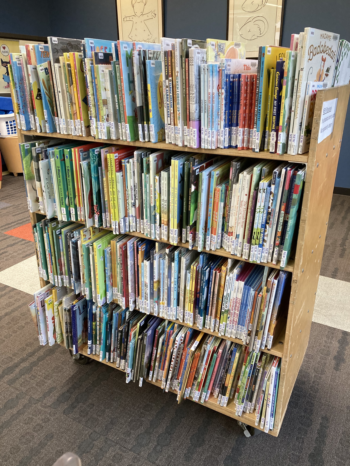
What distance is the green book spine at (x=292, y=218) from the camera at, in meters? 1.400 m
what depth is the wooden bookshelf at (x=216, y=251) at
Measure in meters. 1.569 m
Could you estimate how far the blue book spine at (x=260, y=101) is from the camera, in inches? 52.5 in
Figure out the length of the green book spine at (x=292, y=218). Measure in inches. 11.1 in
